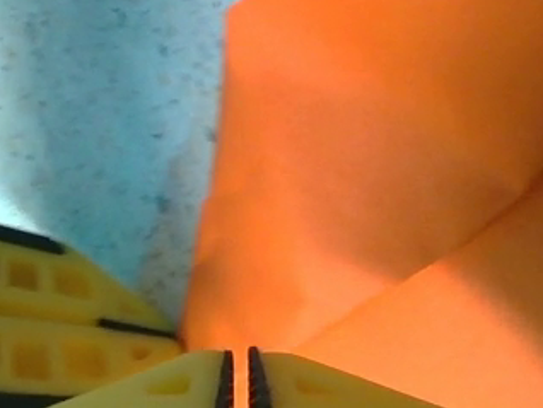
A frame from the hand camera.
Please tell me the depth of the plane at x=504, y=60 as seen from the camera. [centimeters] 9.4 centimeters
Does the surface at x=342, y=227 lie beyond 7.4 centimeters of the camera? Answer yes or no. Yes
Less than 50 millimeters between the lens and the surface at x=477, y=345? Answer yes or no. No
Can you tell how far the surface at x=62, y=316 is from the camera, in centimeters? 14.9 centimeters
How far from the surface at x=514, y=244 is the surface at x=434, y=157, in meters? 0.017 meters
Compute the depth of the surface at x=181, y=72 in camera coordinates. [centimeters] 14.4 centimeters
